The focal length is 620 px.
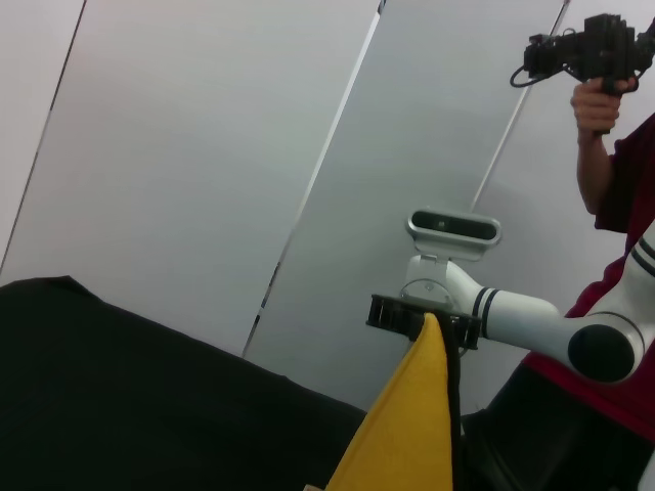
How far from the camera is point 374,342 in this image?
1092 mm

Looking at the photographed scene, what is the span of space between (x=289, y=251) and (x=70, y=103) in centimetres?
38.8

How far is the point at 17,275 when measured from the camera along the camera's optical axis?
900 mm

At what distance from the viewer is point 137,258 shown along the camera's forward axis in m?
0.928

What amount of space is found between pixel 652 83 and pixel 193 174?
2.505 feet

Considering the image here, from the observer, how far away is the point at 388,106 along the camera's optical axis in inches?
40.01

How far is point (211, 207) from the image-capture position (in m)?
0.929

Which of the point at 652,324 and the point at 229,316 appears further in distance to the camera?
the point at 229,316

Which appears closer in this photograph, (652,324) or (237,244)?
(652,324)

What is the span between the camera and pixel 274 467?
0.747 m

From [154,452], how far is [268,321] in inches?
14.66

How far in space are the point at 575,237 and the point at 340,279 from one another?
1.480 feet

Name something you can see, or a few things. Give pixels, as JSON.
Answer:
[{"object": "towel", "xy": [409, 431]}]

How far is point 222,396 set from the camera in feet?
2.795

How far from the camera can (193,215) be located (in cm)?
92.7

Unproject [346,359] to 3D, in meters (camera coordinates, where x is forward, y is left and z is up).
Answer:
(1.086, -0.045, -0.194)

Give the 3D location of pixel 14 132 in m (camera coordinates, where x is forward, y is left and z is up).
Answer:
(0.803, 0.390, 0.148)
